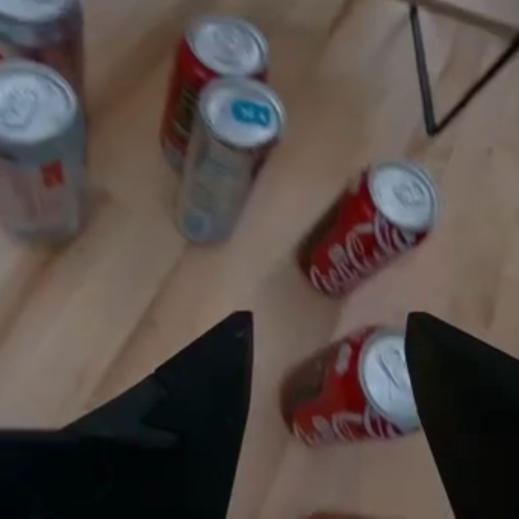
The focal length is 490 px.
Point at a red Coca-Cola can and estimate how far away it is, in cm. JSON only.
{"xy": [377, 223], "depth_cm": 31.6}
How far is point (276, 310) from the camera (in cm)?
39.4
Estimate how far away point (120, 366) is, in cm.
33.8
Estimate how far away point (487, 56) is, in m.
0.633
